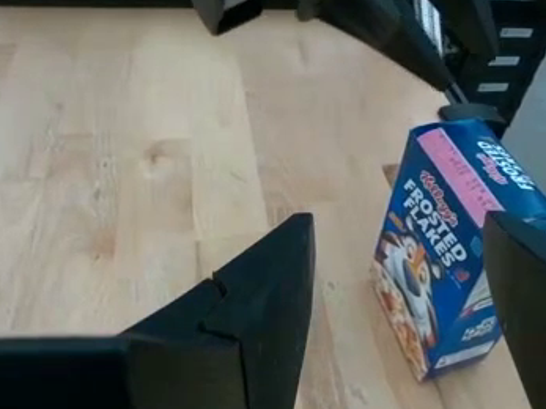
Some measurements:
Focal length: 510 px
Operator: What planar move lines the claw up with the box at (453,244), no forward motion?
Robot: 0.034 m right, 0.061 m down
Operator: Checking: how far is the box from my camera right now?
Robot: About 0.218 m
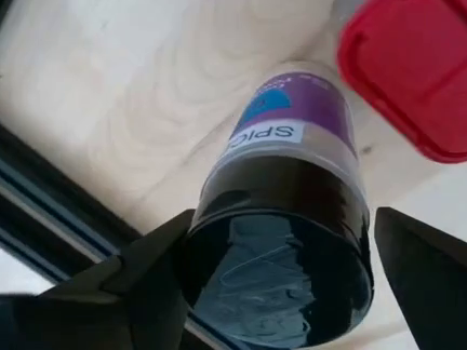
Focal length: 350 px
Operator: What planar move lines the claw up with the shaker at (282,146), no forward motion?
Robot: 0.003 m left, 0.028 m up
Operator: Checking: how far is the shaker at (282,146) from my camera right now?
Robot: About 0.088 m
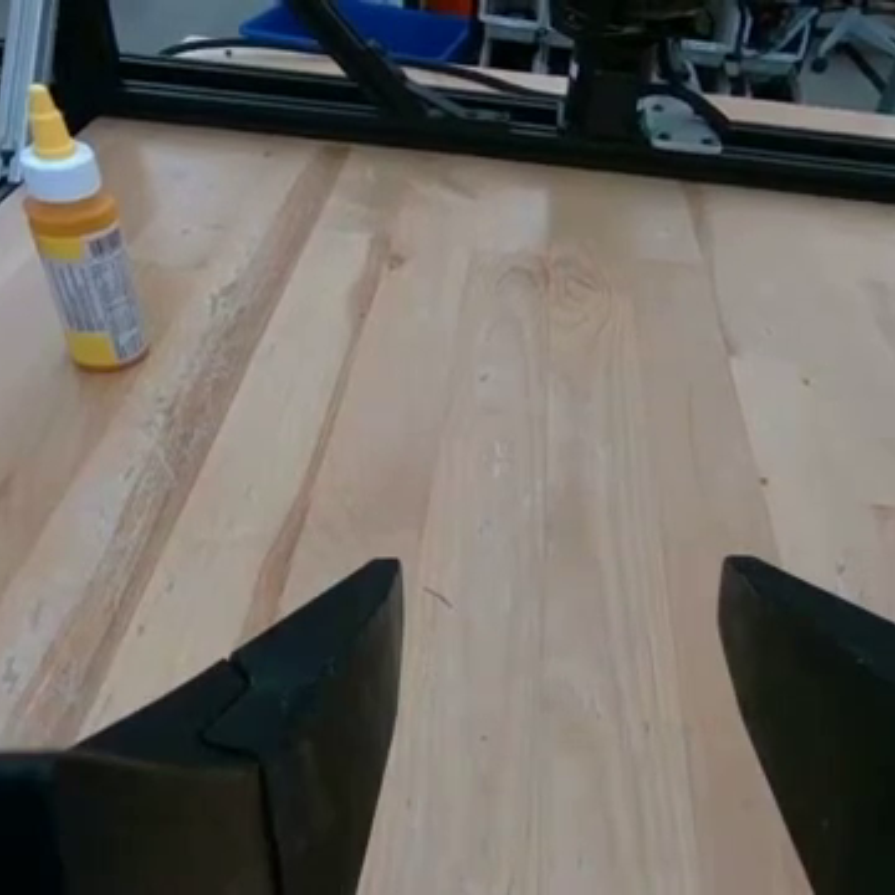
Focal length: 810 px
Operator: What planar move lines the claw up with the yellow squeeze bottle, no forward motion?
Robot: 0.172 m left, 0.024 m up
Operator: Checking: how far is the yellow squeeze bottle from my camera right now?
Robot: About 0.322 m
